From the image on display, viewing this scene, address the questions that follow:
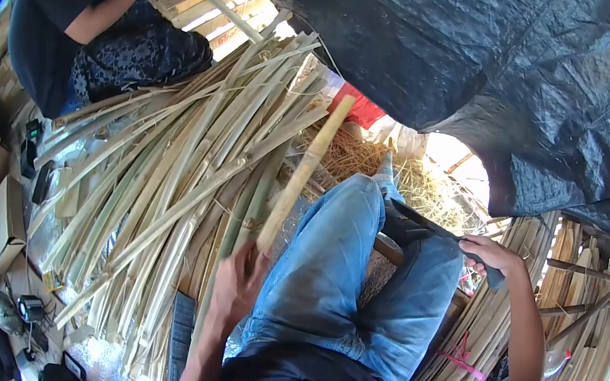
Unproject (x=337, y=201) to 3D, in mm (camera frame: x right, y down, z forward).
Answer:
(72, 25, 569)

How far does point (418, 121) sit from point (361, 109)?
9.84 inches

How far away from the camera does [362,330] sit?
0.461 meters

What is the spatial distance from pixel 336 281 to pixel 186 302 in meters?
0.332

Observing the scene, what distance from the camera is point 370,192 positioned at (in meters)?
0.576

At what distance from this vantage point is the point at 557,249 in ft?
2.019

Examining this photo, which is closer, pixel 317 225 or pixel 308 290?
pixel 308 290

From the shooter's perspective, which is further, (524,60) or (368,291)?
(368,291)

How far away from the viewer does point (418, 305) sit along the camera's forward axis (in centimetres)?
47.6

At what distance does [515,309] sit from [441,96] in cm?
54.5

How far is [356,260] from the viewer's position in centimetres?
51.9

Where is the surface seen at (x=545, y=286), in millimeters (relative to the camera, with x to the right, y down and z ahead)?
(873, 359, 585)

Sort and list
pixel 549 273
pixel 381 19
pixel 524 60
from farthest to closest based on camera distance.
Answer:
pixel 549 273, pixel 381 19, pixel 524 60

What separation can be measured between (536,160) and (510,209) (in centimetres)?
18.3

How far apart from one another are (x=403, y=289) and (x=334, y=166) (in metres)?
0.691

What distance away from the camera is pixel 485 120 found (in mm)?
550

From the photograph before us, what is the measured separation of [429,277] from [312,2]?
831mm

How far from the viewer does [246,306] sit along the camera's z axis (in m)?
0.364

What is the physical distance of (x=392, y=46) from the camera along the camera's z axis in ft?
1.837

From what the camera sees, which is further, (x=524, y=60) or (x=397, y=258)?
(x=397, y=258)

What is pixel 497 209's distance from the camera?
677 millimetres

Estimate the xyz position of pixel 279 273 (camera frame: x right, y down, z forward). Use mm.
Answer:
(-55, 170, 515)

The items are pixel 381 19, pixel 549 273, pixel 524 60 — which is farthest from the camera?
pixel 549 273
